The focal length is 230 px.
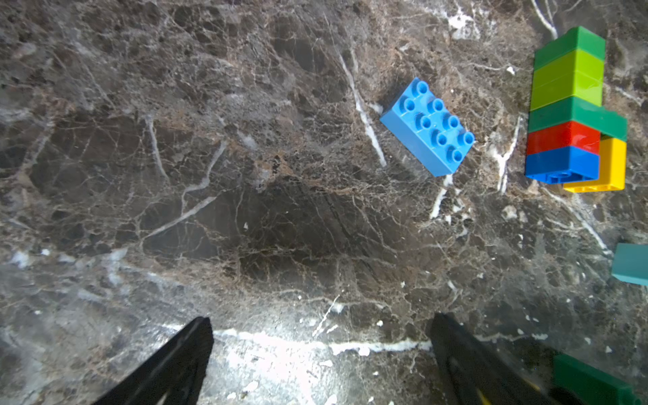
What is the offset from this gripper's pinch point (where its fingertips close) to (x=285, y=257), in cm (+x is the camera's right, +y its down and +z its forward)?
(-2.2, -1.2, 5.6)

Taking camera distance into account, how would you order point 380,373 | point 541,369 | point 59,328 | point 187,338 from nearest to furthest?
point 187,338 < point 59,328 < point 380,373 < point 541,369

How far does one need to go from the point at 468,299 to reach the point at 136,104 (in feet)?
0.881

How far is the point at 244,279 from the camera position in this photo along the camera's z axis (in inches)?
5.71

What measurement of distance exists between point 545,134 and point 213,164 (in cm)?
26.7

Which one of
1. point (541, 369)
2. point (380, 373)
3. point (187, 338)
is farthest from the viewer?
point (541, 369)

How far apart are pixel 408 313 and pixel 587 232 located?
0.203 metres

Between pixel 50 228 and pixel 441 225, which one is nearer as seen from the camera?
pixel 50 228

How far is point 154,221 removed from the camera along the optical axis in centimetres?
13.6

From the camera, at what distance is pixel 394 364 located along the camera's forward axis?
0.164m

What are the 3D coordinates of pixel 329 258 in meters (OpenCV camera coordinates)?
(0.008, 0.040, 0.158)

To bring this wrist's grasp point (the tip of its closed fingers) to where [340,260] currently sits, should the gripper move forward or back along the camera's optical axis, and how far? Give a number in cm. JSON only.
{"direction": "forward", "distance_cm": 6.5}

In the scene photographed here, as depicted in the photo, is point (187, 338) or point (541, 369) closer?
point (187, 338)

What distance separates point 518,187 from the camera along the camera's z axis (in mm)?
201

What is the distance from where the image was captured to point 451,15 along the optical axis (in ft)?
0.646

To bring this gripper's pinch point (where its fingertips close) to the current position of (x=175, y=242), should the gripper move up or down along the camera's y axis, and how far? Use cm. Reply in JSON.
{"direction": "up", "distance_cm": 2.4}

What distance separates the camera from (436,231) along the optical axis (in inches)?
7.06

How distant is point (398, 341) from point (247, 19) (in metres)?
0.239

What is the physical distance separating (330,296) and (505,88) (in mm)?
229

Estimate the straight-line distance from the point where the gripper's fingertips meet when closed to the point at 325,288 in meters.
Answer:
0.062

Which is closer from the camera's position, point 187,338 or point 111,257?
point 187,338

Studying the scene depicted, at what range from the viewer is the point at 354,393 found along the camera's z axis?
156 millimetres

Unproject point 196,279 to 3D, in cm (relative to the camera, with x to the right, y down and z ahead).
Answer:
(-7.4, 4.8, 13.9)

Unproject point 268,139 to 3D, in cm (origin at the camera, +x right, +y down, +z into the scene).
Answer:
(-3.4, -3.6, 15.4)

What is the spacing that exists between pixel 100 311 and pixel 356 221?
0.161m

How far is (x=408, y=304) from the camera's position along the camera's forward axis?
169 millimetres

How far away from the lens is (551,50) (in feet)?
0.663
